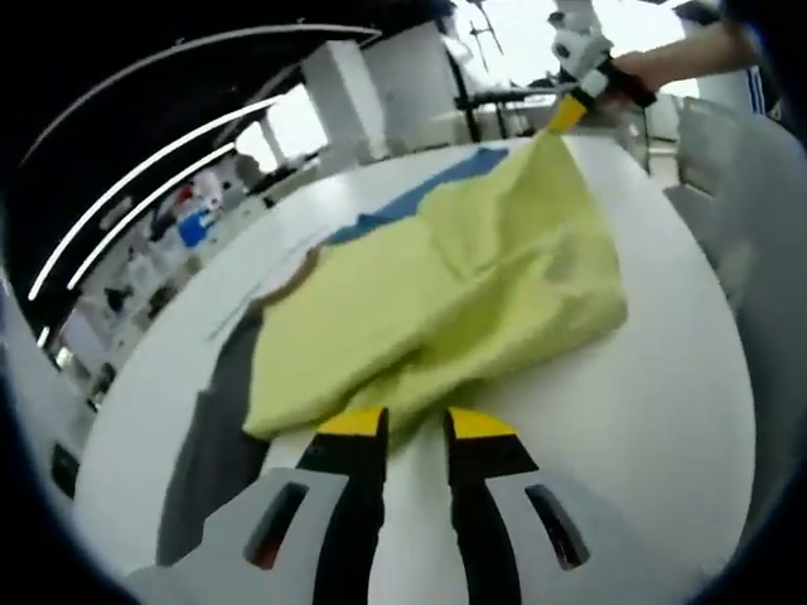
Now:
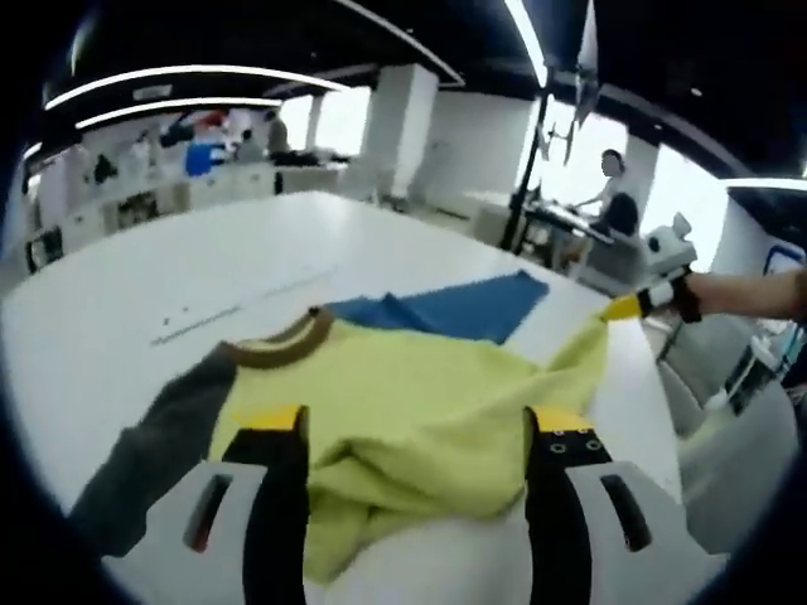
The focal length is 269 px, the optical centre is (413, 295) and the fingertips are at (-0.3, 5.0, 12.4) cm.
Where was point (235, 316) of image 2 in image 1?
[258, 290]
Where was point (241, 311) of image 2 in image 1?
[261, 286]
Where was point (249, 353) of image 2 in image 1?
[267, 297]
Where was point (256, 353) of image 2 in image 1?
[272, 294]
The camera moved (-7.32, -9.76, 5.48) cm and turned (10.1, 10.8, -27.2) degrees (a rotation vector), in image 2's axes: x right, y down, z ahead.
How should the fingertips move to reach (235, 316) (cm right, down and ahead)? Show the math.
Match in image 1: (258, 290)
Lens distortion: too large to triangulate
Depth by eye ≈ 26.1 cm
Right of the camera ≈ -20.8 cm
Down from the camera ≈ 2.5 cm
From the fingertips = (right, down, depth) − fingertips = (-20.8, 2.5, 26.1) − (-0.3, 5.0, 12.4) = (-20.5, -2.5, 13.7) cm
Would the fingertips close on that exact spot? no
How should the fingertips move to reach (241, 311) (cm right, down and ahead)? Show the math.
Match in image 1: (261, 286)
Lens distortion: too large to triangulate
Depth by eye ≈ 27.1 cm
Right of the camera ≈ -20.5 cm
Down from the camera ≈ 2.0 cm
From the fingertips = (right, down, depth) − fingertips = (-20.5, 2.0, 27.1) − (-0.3, 5.0, 12.4) = (-20.2, -3.0, 14.7) cm
Would the fingertips close on that exact spot? no
